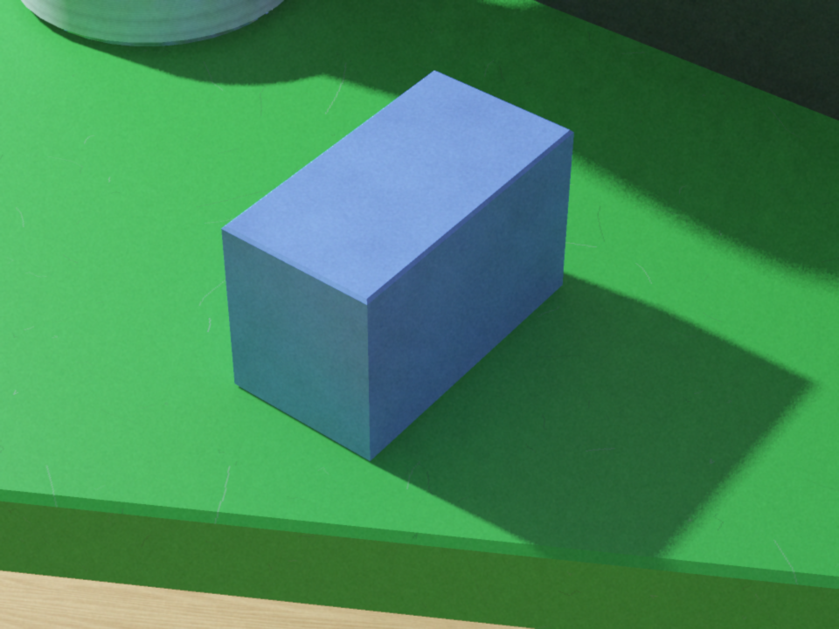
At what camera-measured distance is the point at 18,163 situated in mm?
533

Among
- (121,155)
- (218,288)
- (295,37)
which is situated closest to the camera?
(218,288)

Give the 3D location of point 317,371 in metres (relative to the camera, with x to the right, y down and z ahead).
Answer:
(-0.024, 0.014, 0.438)

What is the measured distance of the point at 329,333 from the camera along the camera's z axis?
427mm

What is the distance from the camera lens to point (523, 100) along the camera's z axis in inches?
21.96

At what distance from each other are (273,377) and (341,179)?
0.168 ft

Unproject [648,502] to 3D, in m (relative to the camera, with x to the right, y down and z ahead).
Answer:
(0.054, 0.044, 0.436)

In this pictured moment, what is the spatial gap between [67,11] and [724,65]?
0.20 meters

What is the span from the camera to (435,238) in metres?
0.43

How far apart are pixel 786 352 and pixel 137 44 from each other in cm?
22.9

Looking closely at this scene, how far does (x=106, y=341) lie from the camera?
477 mm

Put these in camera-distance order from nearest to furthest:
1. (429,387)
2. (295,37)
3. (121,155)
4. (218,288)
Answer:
(429,387) → (218,288) → (121,155) → (295,37)

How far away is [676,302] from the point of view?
49.0 cm

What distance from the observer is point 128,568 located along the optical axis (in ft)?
1.47

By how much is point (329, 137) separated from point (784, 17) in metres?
0.14

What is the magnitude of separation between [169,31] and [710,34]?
0.546 ft

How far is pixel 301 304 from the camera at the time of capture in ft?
1.40

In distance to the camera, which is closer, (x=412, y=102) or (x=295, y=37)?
(x=412, y=102)

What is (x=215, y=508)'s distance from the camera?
43.4cm

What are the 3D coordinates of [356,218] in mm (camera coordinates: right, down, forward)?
(-15, -22, 433)
